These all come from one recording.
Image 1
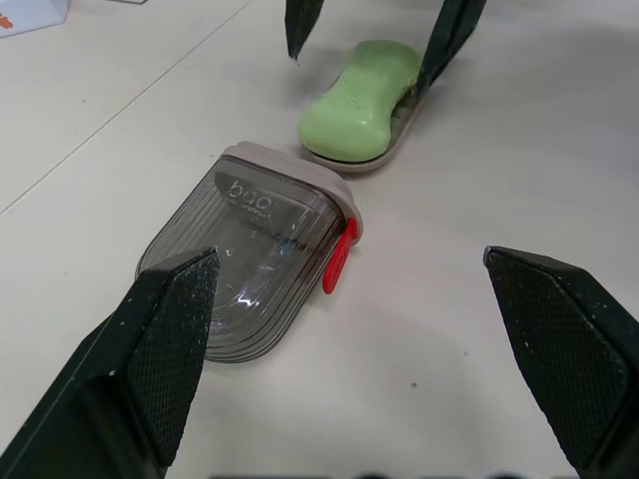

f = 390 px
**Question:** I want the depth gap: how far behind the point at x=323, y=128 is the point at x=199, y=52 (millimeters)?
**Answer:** Something like 96 millimetres.

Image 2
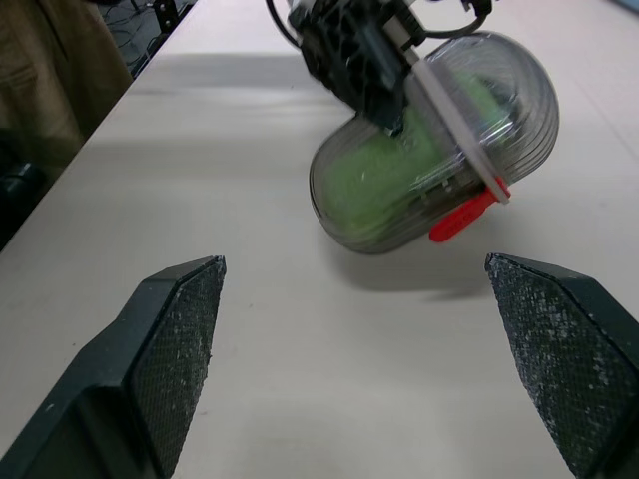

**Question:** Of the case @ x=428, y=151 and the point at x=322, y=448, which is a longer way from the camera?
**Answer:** the case @ x=428, y=151

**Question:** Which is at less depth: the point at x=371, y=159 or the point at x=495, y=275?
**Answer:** the point at x=495, y=275

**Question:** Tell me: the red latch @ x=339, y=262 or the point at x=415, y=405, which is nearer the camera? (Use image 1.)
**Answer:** The point at x=415, y=405 sits closer.

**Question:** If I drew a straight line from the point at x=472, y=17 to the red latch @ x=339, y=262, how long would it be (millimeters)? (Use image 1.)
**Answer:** ~131 millimetres

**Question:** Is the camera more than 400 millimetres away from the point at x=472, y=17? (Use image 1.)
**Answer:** nope

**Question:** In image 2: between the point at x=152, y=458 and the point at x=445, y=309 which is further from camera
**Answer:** It would be the point at x=445, y=309.

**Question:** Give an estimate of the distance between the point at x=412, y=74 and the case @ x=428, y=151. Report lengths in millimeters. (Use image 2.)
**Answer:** About 34 millimetres apart.

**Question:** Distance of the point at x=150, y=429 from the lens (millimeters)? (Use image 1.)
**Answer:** Roughly 63 millimetres from the viewpoint.

